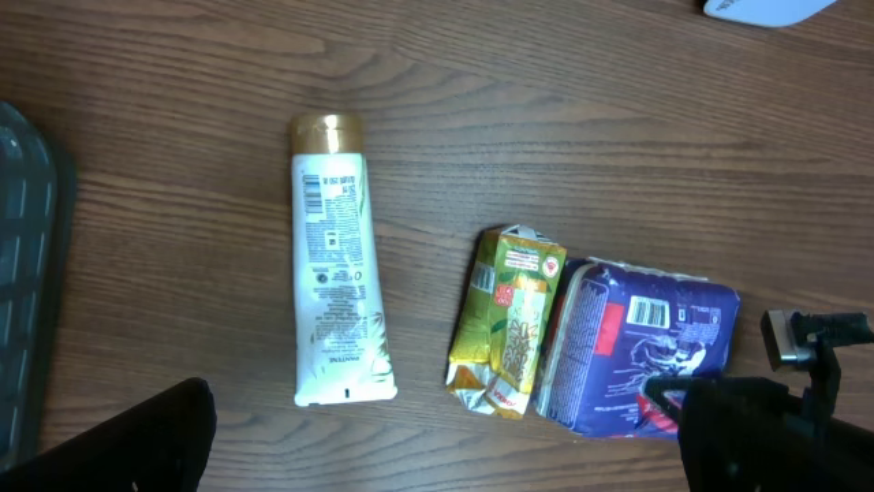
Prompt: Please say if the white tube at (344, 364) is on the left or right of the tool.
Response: left

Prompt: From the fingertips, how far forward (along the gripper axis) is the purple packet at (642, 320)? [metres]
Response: 0.190 m

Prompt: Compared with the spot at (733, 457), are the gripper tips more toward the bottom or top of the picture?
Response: top

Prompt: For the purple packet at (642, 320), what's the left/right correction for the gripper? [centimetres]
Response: 14.6 cm to the right

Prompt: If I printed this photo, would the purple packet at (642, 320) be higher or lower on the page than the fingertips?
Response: higher

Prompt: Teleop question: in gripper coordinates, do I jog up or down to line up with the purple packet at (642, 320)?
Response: down

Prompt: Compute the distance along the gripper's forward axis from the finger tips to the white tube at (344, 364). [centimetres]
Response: 18.3 cm

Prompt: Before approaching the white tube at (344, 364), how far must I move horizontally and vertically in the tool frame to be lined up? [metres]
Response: 0.068 m to the left and 0.147 m down

